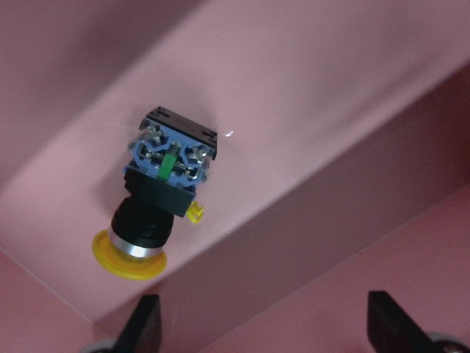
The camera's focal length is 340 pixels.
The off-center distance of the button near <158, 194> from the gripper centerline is 0.05 m left.
